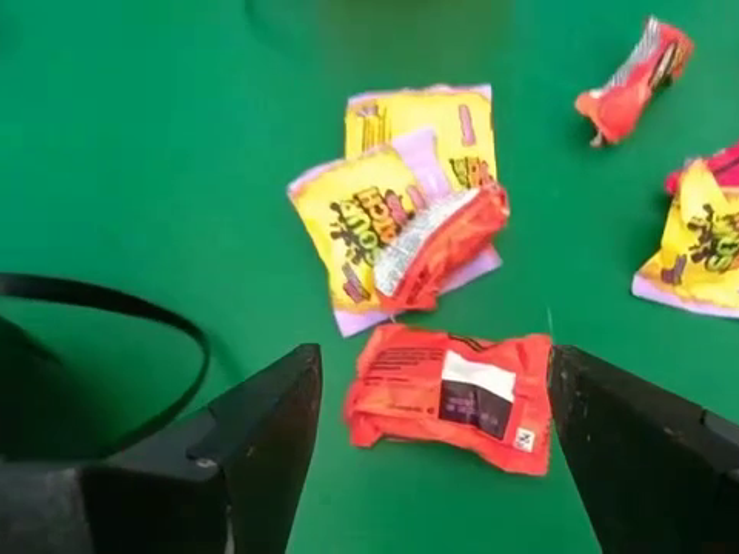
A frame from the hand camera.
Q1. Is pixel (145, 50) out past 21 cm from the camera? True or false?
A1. true

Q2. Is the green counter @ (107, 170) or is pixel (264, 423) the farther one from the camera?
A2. the green counter @ (107, 170)

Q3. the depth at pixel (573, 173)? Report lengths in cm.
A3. 24.8 cm

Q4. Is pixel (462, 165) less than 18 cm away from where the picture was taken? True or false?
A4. false

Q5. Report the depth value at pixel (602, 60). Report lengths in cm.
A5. 27.4 cm

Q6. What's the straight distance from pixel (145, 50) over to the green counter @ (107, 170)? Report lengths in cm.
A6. 8.8 cm

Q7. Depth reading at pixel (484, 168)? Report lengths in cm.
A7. 24.9 cm

